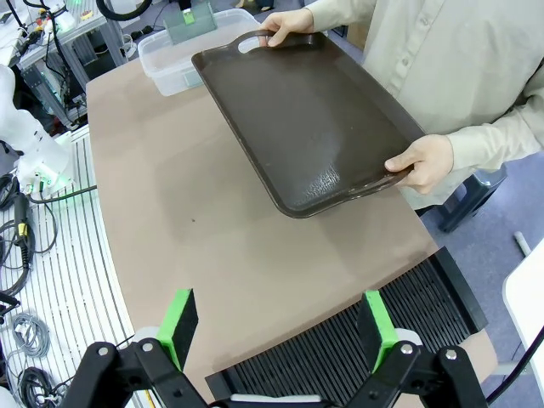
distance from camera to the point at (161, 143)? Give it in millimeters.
Around 676 millimeters

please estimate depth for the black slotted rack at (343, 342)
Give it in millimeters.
Around 476 millimeters

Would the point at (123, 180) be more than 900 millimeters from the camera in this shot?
No

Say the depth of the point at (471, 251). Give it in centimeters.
Around 142.2 centimeters

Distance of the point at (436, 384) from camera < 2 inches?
No

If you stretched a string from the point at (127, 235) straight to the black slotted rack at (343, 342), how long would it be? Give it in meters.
Around 0.464 meters

